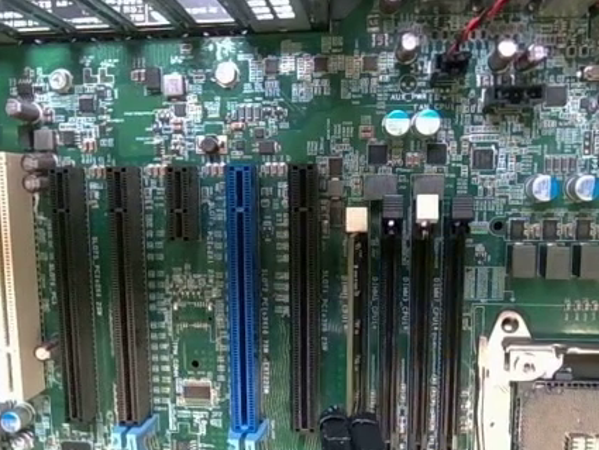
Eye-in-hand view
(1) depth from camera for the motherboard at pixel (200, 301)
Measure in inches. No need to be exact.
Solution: Its depth is about 8 inches.
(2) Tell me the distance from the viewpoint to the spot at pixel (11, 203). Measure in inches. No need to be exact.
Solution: Close to 7 inches.
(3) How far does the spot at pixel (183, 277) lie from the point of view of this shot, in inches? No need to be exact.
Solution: I'd say 8 inches.
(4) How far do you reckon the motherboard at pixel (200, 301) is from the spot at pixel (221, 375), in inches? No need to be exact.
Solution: 1 inch
